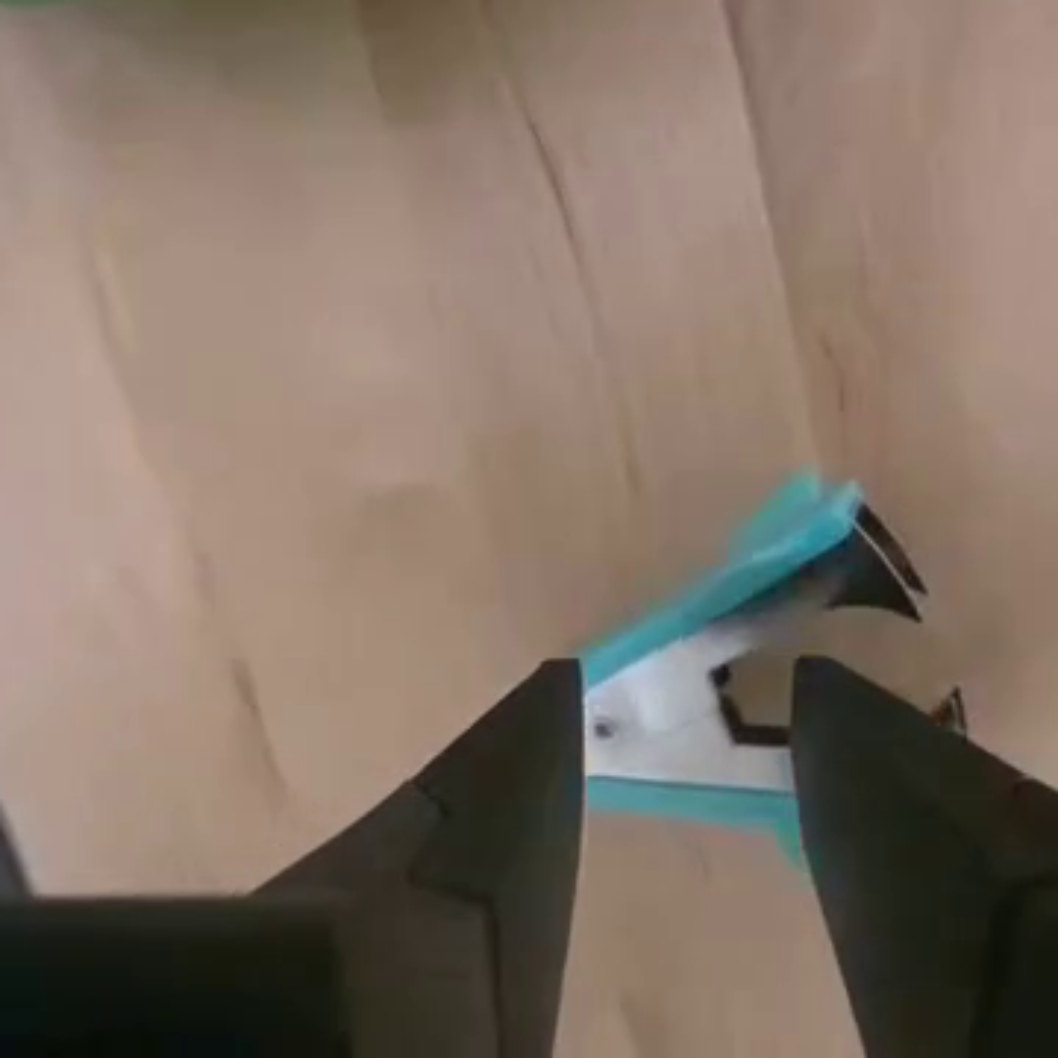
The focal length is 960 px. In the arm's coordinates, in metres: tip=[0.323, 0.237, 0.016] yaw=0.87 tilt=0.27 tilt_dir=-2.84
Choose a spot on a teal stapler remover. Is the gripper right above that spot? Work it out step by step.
Teal stapler remover: pixel (745, 648)
Going straight down, the gripper lands at: (711, 657)
Offset right in the image ≈ 0.004 m
Offset up in the image ≈ 0.002 m
Image right, in the arm's axes = (cos(yaw), sin(yaw)) = (cos(0.87), sin(0.87)) = (0.645, 0.764)
Image up, in the arm's axes = (-sin(yaw), cos(yaw)) = (-0.764, 0.645)
Move = offset right × image right + offset up × image up = 0.004 × (0.645, 0.764) + 0.002 × (-0.764, 0.645) = (0.001, 0.004) m
Goal = tip + move = (0.323, 0.237) + (0.001, 0.004) = (0.324, 0.241) m
Distance to move = √(0.001² + 0.004²) = 0.004 m
Lined up (within 0.02 m)? 0.004 < 0.02, so yes
